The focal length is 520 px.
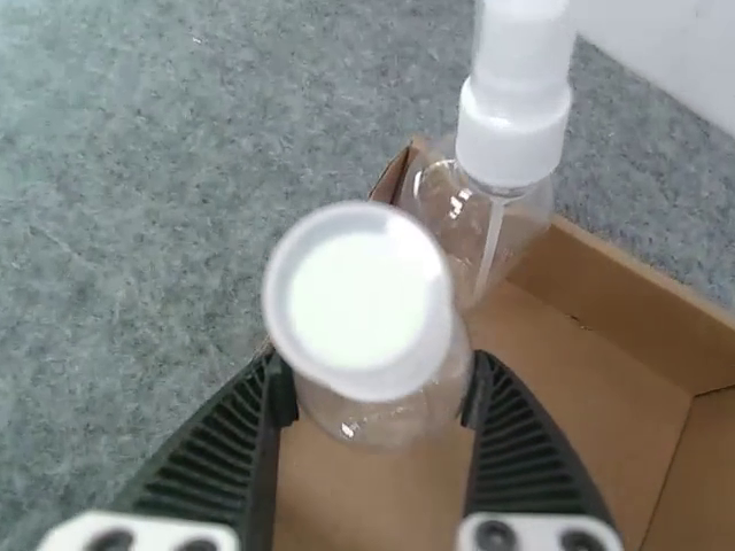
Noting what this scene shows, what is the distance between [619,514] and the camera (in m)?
0.20

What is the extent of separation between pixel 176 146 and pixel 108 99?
41 mm

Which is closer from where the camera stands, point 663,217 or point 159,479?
point 159,479

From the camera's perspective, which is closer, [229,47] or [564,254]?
[564,254]

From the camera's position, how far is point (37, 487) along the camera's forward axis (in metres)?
0.18

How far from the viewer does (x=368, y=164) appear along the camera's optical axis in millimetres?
247

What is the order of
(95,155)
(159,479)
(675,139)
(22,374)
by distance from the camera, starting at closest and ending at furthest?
(159,479) → (22,374) → (95,155) → (675,139)

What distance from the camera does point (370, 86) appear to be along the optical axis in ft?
0.87

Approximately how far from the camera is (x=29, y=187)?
22.1 cm

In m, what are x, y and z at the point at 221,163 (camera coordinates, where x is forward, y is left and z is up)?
(0.237, 0.072, 0.052)

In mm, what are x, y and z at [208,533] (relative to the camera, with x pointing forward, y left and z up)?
(73, 24, -36)

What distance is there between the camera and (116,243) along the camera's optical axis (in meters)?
0.22

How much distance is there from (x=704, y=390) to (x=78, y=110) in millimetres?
300

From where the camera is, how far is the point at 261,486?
9.0cm

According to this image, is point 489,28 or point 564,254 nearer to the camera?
point 489,28

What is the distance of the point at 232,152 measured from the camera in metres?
0.24

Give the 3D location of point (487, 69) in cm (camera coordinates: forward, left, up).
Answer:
(10.4, -2.2, 4.2)

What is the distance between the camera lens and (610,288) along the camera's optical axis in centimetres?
19.5

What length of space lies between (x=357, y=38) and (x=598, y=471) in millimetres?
237

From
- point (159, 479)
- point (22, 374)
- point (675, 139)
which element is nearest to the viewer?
point (159, 479)

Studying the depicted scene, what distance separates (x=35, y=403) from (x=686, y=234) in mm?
291

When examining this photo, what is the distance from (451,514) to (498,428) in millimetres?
105

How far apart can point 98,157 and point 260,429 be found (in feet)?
0.61
